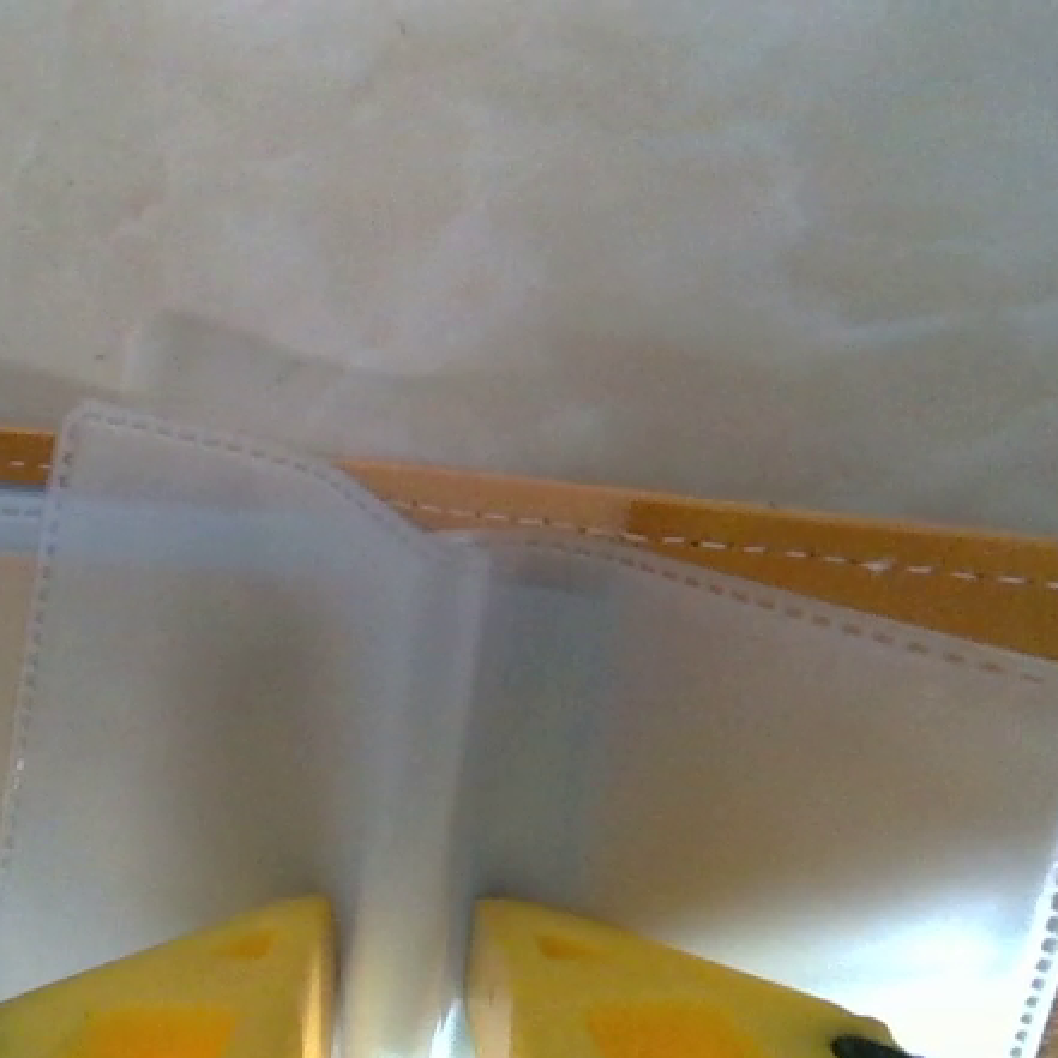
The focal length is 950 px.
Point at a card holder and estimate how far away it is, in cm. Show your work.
Pixel: (389, 718)
Edge pixels: (21, 716), (1049, 998)
Size in pixels = √((1049 − 21)² + (998 − 716)²) = 1066 px
Physical size ≈ 9.2 cm
Depth = focal length × physical size ÷ size in pixels = 950 × 9.2 ÷ 1066 = 8.2 cm
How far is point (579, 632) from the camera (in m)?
0.077
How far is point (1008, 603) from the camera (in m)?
0.072
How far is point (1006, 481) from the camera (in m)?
0.074
